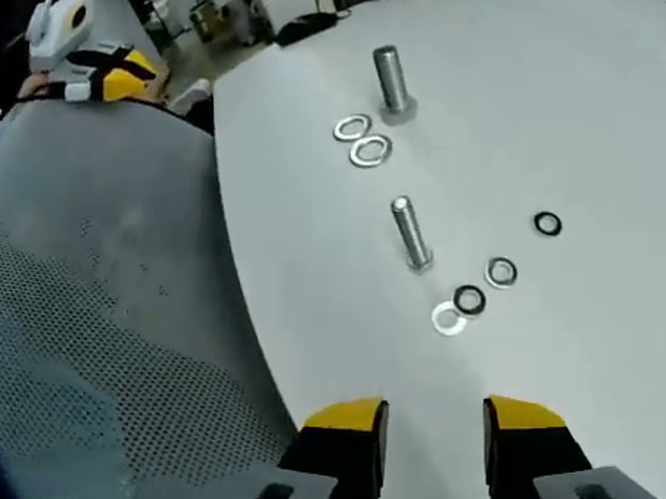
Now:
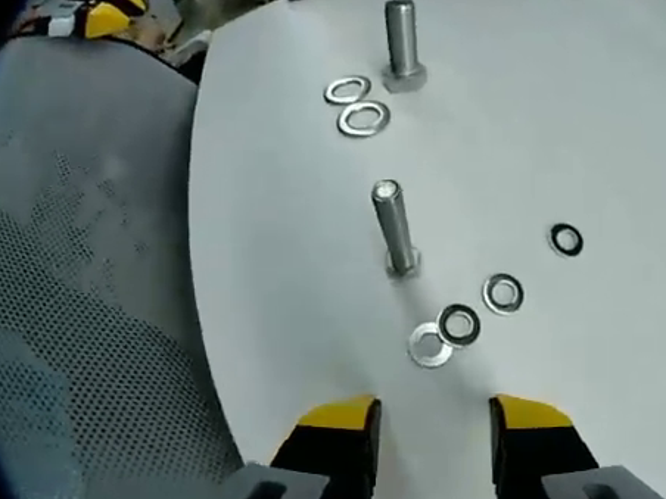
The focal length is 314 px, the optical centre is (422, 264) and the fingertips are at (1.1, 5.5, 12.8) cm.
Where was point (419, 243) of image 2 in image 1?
[428, 243]
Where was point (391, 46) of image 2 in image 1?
[383, 87]
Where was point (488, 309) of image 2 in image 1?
[490, 286]
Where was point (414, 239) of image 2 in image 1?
[426, 239]
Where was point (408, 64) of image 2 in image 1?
[401, 100]
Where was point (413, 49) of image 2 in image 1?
[402, 88]
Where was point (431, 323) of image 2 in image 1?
[447, 302]
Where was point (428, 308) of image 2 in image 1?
[443, 291]
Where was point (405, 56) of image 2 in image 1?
[397, 95]
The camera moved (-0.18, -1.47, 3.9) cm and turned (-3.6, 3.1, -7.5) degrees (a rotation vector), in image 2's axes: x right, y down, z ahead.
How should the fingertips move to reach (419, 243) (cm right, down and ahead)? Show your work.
In image 1: (428, 243)
Lens distortion: small
Corrected for the turn = (428, 243) rotated by (3.6, -3.1, 7.5) degrees = (415, 223)
Parallax in y = 223 − 243 = -20 px
Pixels from centre = 223 − 264 = -41 px
Depth = (focal length × move down − pixels from centre × move ahead) / parallax = (314 × (-1.47) − (-41) × 3.9) / (-20) = (-461.58 − (-159.9)) / (-20) = -301.68 / (-20) = 15.1 cm
Right of the camera = (x − centre x) × depth / focal length = (419 − 422) × 15.1 / 314 = -0.1 cm
Down from the camera = (y − centre y) × depth / focal length = (243 − 264) × 15.1 / 314 = -1.0 cm
Offset = (right, down, depth) − fingertips = (-0.1, -1.0, 15.1) − (1.1, 5.5, 12.8) = (-1.2, -6.5, 2.3) cm
Between the fingers? no
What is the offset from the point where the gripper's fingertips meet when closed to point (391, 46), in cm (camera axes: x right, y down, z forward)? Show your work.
In image 1: (383, 87)
Lens distortion: too large to triangulate
Depth by eye ≈ 17.1 cm
Right of the camera ≈ -2.1 cm
Down from the camera ≈ -14.5 cm
Offset = (right, down, depth) − fingertips = (-2.1, -14.5, 17.1) − (1.1, 5.5, 12.8) = (-3.2, -20.0, 4.3) cm
Between the fingers? no
